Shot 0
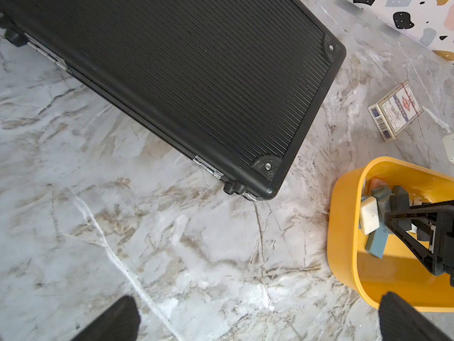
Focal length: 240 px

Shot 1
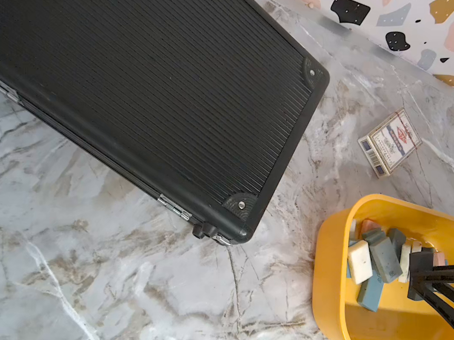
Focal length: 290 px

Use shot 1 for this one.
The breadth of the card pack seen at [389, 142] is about 59 mm.
